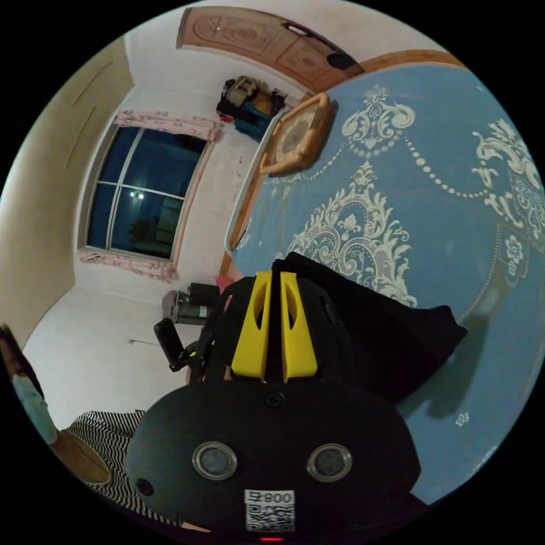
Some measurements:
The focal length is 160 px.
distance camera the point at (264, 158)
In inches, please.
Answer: 37.7 inches
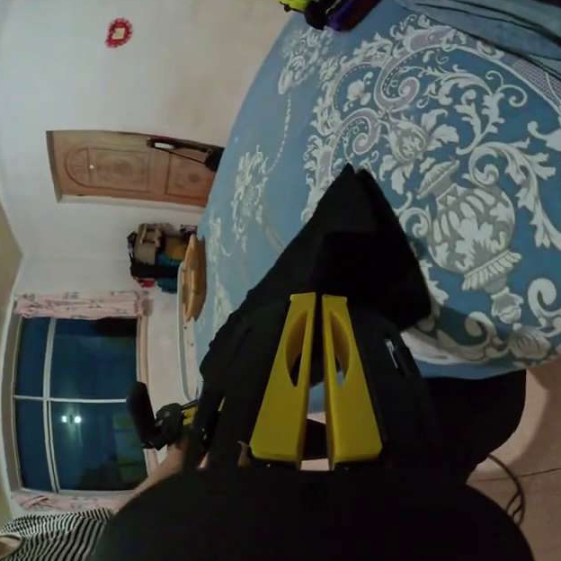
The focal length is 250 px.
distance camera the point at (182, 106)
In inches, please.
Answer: 114.8 inches
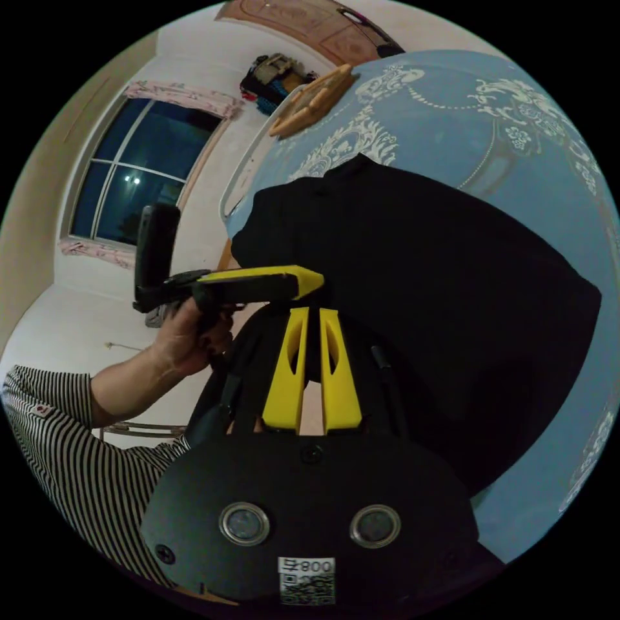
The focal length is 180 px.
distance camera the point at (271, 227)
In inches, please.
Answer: 19.8 inches
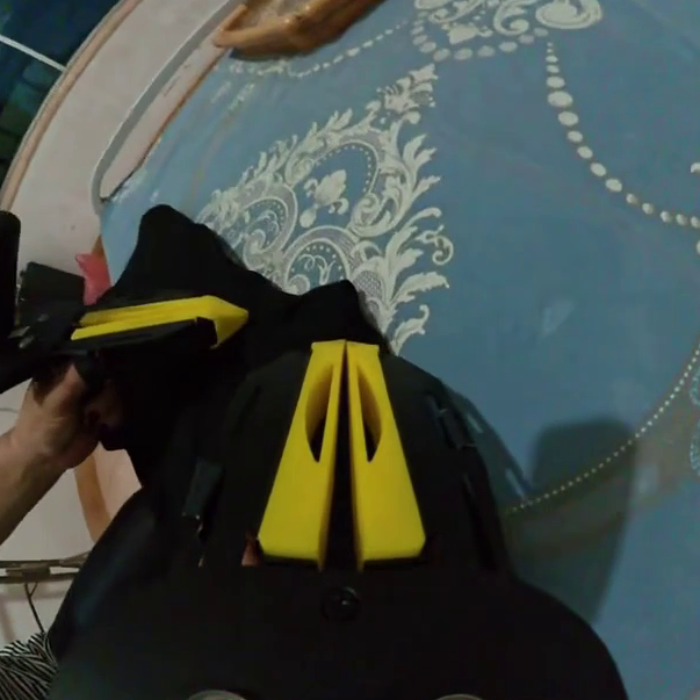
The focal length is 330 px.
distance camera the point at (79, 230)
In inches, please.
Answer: 117.3 inches
